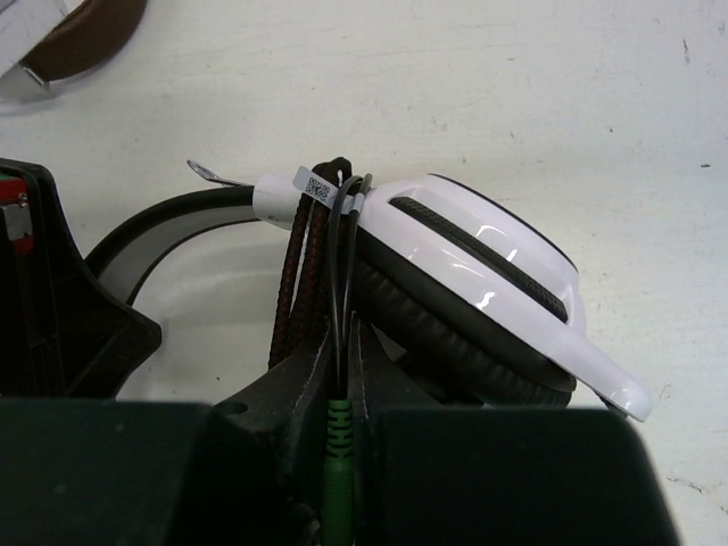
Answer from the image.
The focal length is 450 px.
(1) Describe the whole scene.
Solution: A pair of white and black headphones rests on a scuffed white surface, with a dark braided cord and thin cables bundled in front of it. A green connector hangs between the dark gripper fingers at the bottom. A black object with a red part is at the left edge, and something brown and curved is in the top left corner.
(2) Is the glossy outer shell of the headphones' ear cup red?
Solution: No, it's white.
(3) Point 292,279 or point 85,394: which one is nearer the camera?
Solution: point 292,279
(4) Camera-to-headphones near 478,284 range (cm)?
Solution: 12.4 cm
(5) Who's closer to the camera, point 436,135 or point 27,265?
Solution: point 27,265
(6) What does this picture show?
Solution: A robot's gripper is over a white surface where a white and black headset lies, with thin dark cables and a green connector in front of it.
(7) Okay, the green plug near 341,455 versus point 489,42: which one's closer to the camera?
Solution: the green plug near 341,455
